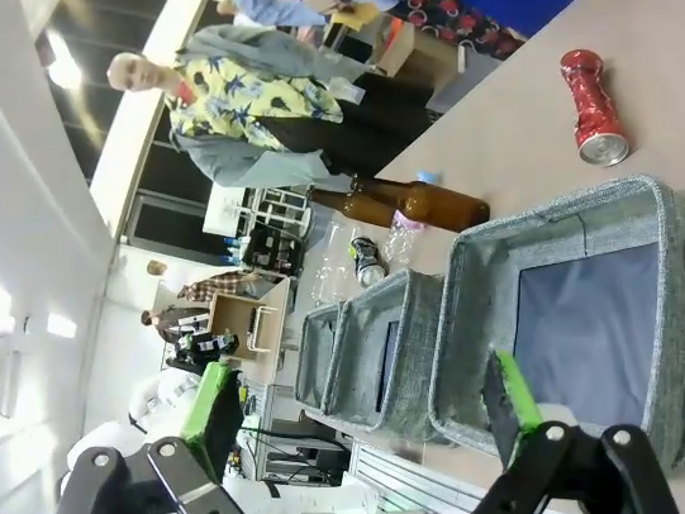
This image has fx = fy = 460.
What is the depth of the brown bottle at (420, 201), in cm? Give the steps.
Physical size ≈ 5.3 cm
Opposite edges: (415, 221), (426, 182)
Apparent size = √((426 - 415)² + (221 - 182)²) = 41 px
Distance = focal length × physical size / apparent size = 460 × 5.3 / 41 = 59.5 cm
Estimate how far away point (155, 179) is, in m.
5.88
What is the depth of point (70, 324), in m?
4.15
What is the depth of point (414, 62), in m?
2.54
